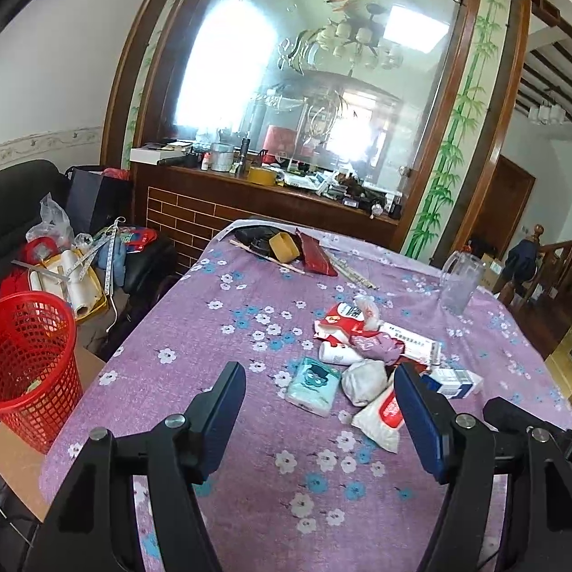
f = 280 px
Question: To head to the crumpled white wad, should the tape roll move down or up in the image?
Answer: down

Question: To reach the purple flowered cloth at (237, 329), does the crumpled white wad need to go left or right, judging by the image?
Answer: left

Question: To get to the dark red pouch, which way along the depth axis does the crumpled white wad move, closer to the camera or farther from it?
Answer: farther

